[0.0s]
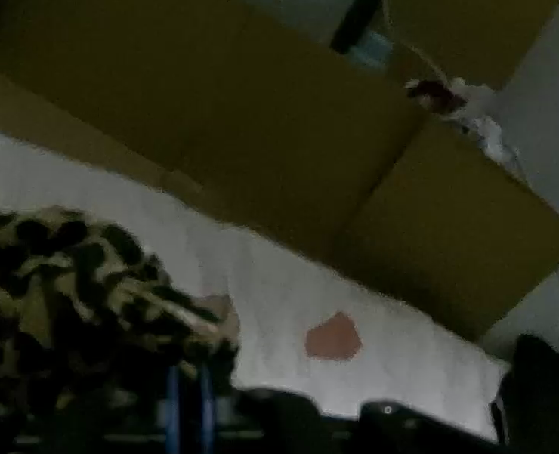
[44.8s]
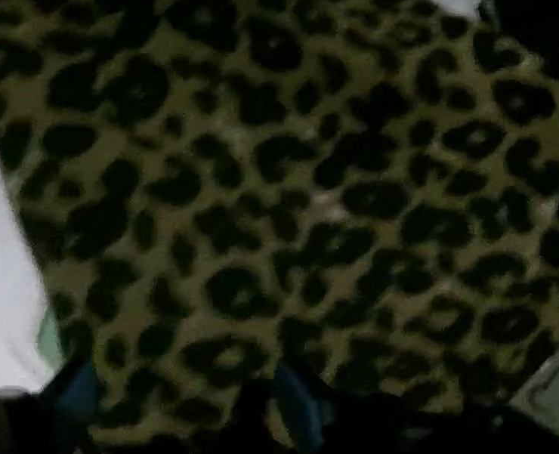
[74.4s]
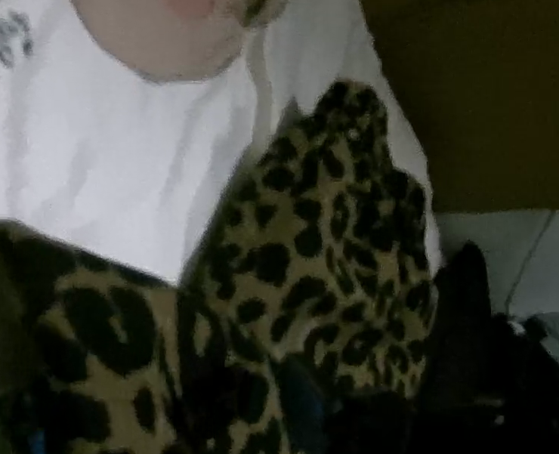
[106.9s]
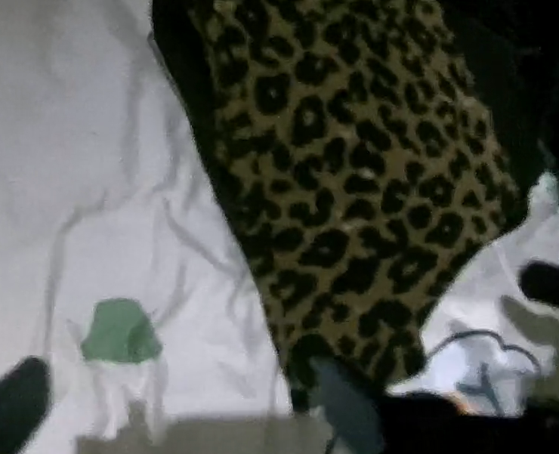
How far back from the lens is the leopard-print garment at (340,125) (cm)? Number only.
31.2
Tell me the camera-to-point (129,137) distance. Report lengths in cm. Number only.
34.7
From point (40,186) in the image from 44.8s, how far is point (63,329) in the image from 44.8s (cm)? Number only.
5.7
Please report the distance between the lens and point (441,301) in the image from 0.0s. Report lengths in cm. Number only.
66.3
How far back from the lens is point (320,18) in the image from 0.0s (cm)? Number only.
61.1
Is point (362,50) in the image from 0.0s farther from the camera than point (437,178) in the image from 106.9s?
Yes.
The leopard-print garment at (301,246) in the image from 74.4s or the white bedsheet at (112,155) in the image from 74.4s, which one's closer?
white bedsheet
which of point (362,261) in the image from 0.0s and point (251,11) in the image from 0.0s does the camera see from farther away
point (362,261) in the image from 0.0s
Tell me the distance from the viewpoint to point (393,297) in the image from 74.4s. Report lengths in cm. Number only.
29.6
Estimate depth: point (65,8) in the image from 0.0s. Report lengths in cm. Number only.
57.8
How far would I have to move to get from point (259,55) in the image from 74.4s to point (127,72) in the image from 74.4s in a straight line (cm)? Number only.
10.8
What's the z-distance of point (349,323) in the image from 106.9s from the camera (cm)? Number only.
32.1
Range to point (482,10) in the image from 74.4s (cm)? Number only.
46.3
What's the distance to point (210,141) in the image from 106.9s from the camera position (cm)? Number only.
35.2
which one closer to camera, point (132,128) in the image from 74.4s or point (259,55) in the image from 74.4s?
point (132,128) in the image from 74.4s
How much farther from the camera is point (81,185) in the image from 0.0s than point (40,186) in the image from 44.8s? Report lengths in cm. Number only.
29.9
